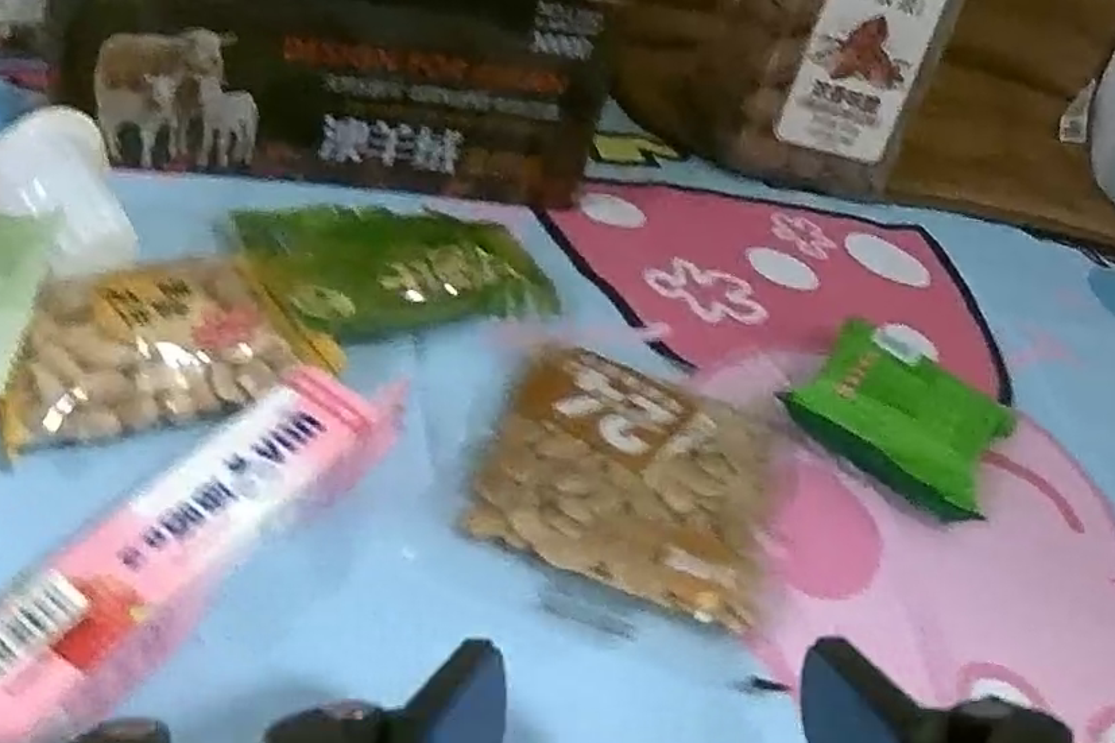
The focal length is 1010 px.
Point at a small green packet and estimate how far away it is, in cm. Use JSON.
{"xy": [901, 420], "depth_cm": 31.2}
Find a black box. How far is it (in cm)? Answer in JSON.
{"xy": [335, 69], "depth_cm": 31.0}
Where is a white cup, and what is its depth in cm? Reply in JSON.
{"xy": [58, 177], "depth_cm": 23.0}
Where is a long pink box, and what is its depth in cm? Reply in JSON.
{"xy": [159, 554], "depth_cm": 17.5}
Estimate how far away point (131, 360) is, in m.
0.215
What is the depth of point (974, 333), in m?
0.409
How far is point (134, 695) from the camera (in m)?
0.171
